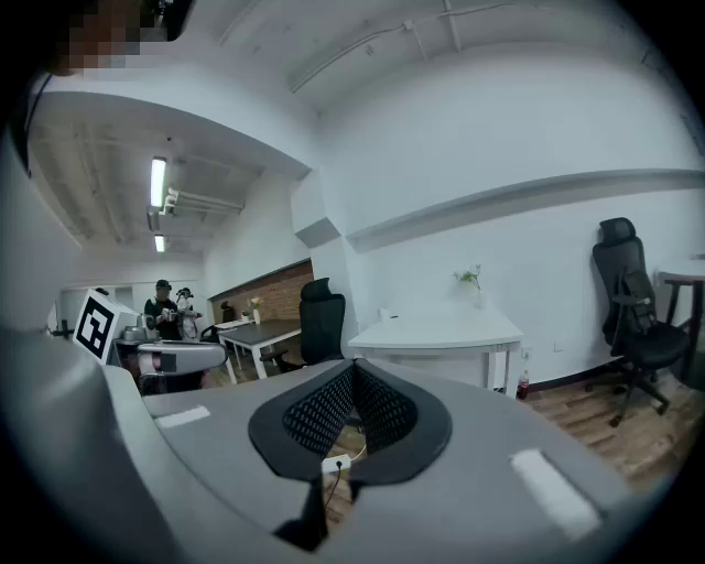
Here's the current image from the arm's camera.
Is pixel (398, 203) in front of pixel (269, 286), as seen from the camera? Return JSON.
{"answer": true}

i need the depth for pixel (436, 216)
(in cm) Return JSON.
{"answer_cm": 111}

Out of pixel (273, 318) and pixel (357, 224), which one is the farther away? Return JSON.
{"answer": "pixel (273, 318)"}

